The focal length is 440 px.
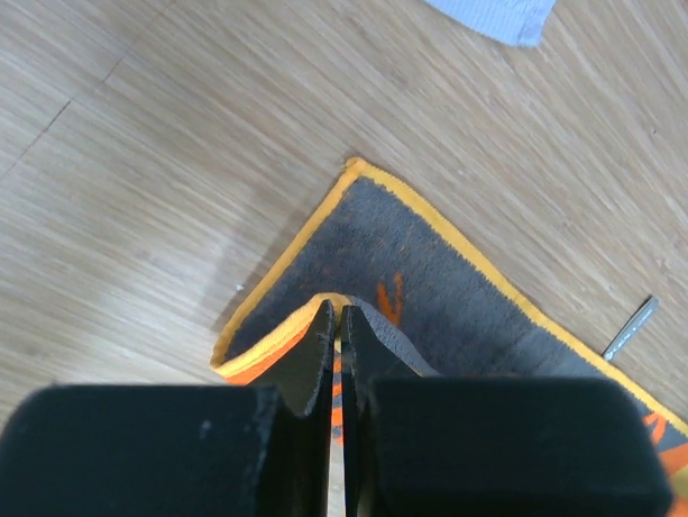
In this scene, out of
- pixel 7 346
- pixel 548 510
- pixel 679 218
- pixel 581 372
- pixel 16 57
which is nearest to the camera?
pixel 548 510

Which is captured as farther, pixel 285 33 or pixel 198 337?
pixel 198 337

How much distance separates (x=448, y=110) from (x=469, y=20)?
0.130 ft

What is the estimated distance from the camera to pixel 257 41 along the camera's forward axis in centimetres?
18.2

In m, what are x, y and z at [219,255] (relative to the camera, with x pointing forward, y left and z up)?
(0.212, 0.060, 0.001)

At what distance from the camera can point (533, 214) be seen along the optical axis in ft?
0.814

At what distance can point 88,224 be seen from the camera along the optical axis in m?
0.193

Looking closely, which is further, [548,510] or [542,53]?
[542,53]

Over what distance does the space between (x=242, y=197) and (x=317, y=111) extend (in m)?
0.051

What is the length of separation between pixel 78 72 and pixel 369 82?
0.119 meters

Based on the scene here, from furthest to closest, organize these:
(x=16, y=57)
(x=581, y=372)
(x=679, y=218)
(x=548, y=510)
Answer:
(x=581, y=372) → (x=679, y=218) → (x=16, y=57) → (x=548, y=510)

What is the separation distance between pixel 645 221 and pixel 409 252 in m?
0.160

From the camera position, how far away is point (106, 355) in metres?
0.217

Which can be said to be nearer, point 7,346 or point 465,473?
point 465,473

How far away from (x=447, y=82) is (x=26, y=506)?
0.712 feet

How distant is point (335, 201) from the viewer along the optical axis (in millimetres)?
216

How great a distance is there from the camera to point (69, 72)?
17.1 cm

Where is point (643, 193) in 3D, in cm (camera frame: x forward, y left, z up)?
(26.3, -18.3, 3.9)

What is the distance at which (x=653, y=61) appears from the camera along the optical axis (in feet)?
0.761

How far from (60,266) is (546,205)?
0.249 meters

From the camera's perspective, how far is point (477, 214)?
0.239m

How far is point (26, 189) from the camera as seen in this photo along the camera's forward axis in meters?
0.182

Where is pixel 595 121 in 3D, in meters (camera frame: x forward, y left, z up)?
(0.237, -0.137, 0.074)
